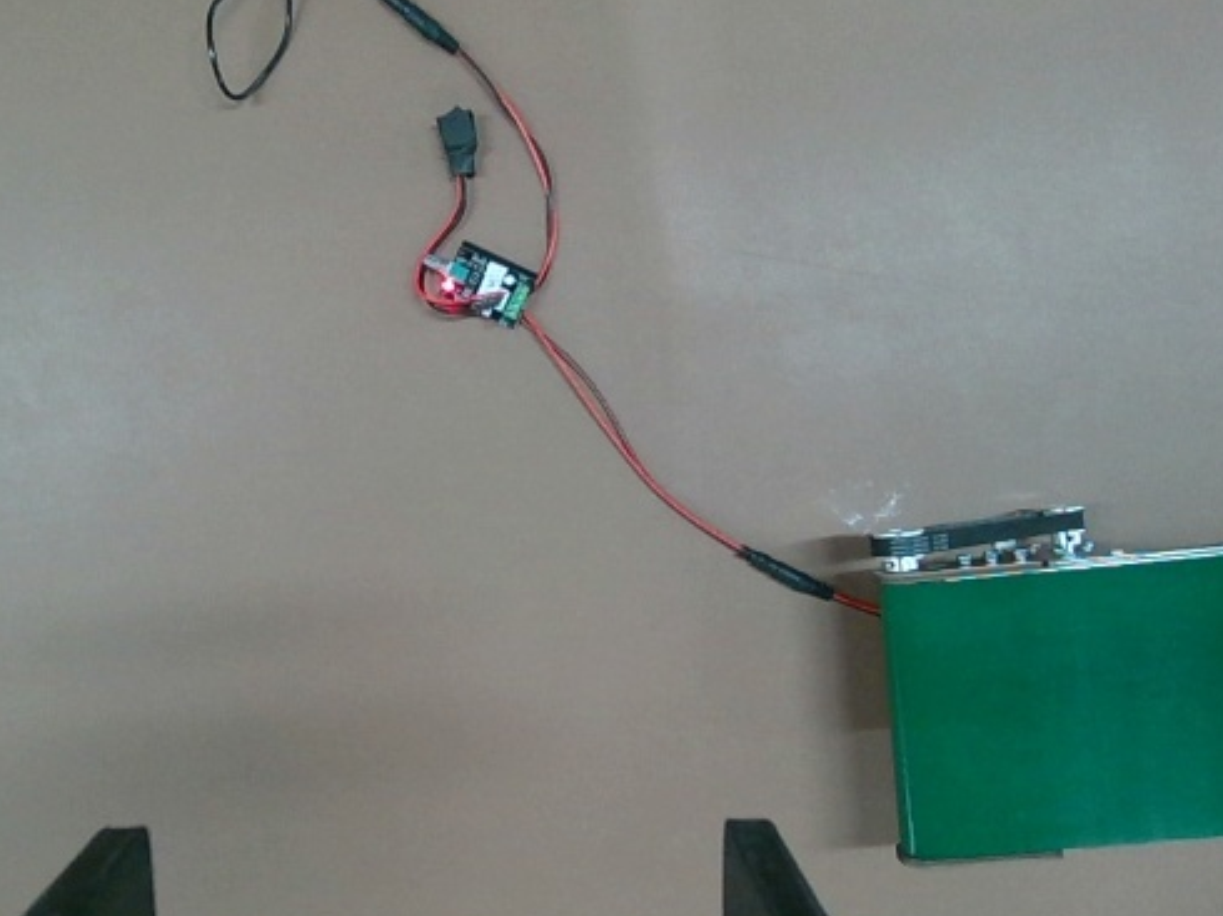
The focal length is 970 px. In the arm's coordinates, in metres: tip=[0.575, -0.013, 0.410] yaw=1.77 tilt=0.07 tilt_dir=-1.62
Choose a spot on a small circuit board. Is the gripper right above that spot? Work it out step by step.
Small circuit board: pixel (482, 280)
Going straight down, the gripper lands at: (538, 534)
Offset right in the image: about -0.030 m
Offset up in the image: about 0.151 m
Image right, in the arm's axes = (cos(yaw), sin(yaw)) = (cos(1.77), sin(1.77)) = (-0.198, 0.980)
Image up, in the arm's axes = (-sin(yaw), cos(yaw)) = (-0.980, -0.198)
Move = offset right * image right + offset up * image up = -0.030 * (-0.198, 0.980) + 0.151 * (-0.980, -0.198) = (-0.142, -0.059) m
Target = tip + move = (0.575, -0.013) + (-0.142, -0.059) = (0.433, -0.072) m
Length of the move = sqrt((-0.142)^2 + (-0.059)^2) = 0.154 m
Lined up (within 0.02 m)? 0.154 >= 0.02, so no
